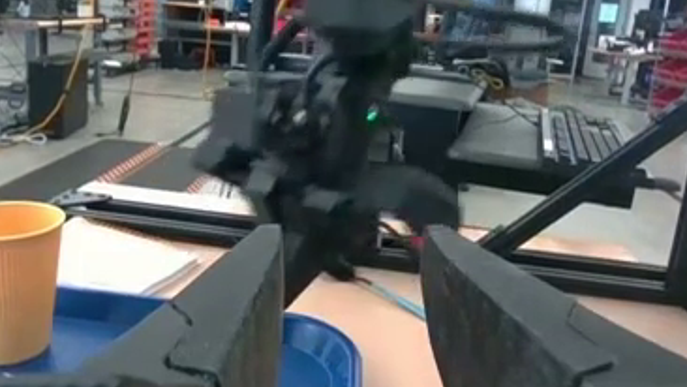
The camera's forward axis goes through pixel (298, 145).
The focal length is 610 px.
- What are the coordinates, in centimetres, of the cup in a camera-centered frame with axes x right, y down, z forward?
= (-22.4, 10.7, 46.4)
